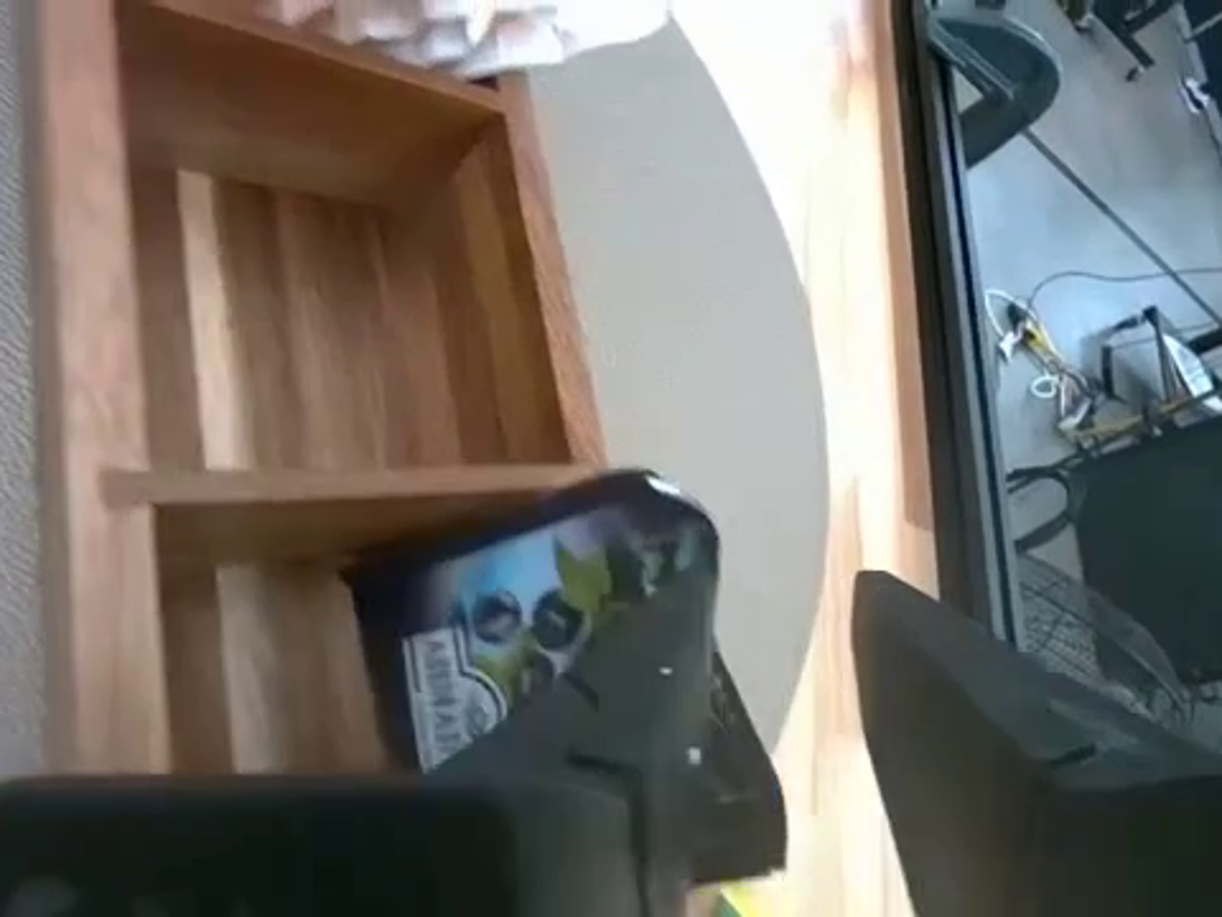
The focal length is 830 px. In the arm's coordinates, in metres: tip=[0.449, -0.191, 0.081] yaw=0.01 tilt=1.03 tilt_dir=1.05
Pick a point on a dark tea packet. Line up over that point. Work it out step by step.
Dark tea packet: at (530, 625)
Where the gripper would land: (485, 703)
Error right in the picture: about -0.014 m (measured parallel to the ground, though from here the point appears right of the landing spot)
Error up in the picture: about 0.005 m
Picture right, in the arm's axes = (cos(yaw), sin(yaw)) = (cos(0.01), sin(0.01)) = (1.000, 0.010)
Picture up, in the arm's axes = (-sin(yaw), cos(yaw)) = (-0.010, 1.000)
Move = error right * picture right + error up * picture up = -0.014 * (1.000, 0.010) + 0.005 * (-0.010, 1.000) = (-0.014, 0.005) m
Goal = tip + move = (0.449, -0.191) + (-0.014, 0.005) = (0.435, -0.186) m
Length of the move = sqrt((-0.014)^2 + 0.005^2) = 0.015 m
Lined up already (within 0.02 m)? 0.015 < 0.02, so yes
